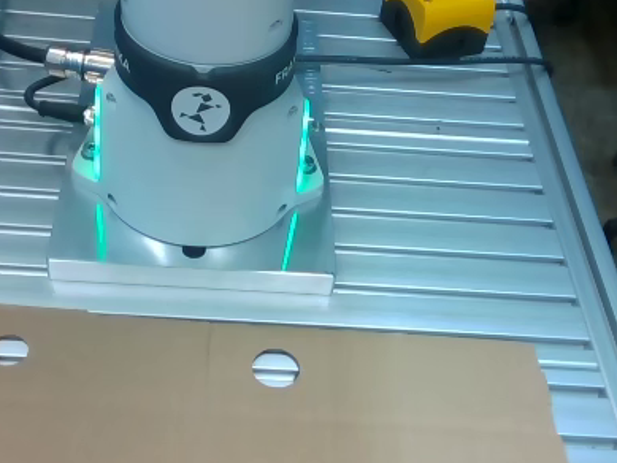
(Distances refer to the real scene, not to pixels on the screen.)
Q: distance between the point at (340, 8) and the point at (164, 178)?
=> Going straight from the point at (340, 8) to the point at (164, 178) covers 40.3 cm.
Find the distance between the point at (267, 430) and the camera.
=> In this image, the depth of the point at (267, 430) is roughly 59.9 cm.
For this photo, is the point at (340, 8) or the point at (559, 411) closer to the camera?
=> In this photo, of the point at (340, 8) and the point at (559, 411), the one closer to the camera is the point at (559, 411).
Please report the distance between the lens and the point at (164, 178).
=> The point at (164, 178) appears at a camera distance of 63.0 cm.
Can you tell how far the point at (306, 362) is from the camera?
=> The point at (306, 362) lies at roughly 64.2 cm from the camera.
Camera distance of the point at (73, 354)?
=> From the viewpoint of this photo, the point at (73, 354) is 62.0 cm away.
